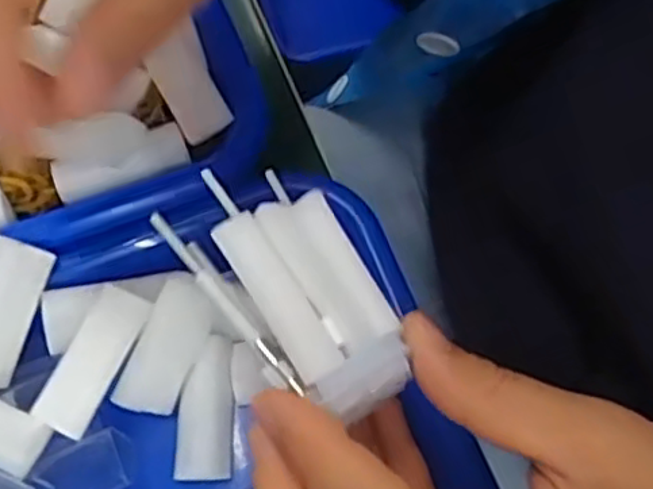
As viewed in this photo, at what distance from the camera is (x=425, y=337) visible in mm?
199

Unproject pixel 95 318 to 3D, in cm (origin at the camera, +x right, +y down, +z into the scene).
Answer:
(-7.0, 2.2, 24.2)

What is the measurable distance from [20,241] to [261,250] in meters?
0.098

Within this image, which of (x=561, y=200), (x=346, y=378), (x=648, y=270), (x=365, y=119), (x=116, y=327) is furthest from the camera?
(x=365, y=119)

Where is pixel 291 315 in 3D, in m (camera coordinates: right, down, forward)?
(-0.009, 0.017, 0.193)

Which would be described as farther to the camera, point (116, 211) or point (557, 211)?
point (557, 211)

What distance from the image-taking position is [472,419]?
0.636 feet

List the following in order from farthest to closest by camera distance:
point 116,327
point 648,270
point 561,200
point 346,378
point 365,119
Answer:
1. point 365,119
2. point 561,200
3. point 648,270
4. point 116,327
5. point 346,378

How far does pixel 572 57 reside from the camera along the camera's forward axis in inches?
11.52

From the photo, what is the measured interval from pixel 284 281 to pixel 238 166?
0.281ft

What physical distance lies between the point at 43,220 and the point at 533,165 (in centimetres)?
19.1

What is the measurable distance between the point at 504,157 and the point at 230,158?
0.425ft

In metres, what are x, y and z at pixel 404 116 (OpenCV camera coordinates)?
(0.042, -0.068, 0.422)

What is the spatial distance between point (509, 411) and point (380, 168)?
0.277 meters

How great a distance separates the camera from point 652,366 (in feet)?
0.935

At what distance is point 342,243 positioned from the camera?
0.688 ft

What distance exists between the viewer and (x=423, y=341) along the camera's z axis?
0.652ft

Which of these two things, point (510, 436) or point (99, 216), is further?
point (99, 216)

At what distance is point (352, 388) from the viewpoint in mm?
185

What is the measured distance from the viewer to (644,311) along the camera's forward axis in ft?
0.939

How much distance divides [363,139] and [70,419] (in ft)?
0.878

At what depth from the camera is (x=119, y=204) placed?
0.263m

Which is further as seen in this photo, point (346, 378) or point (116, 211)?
point (116, 211)
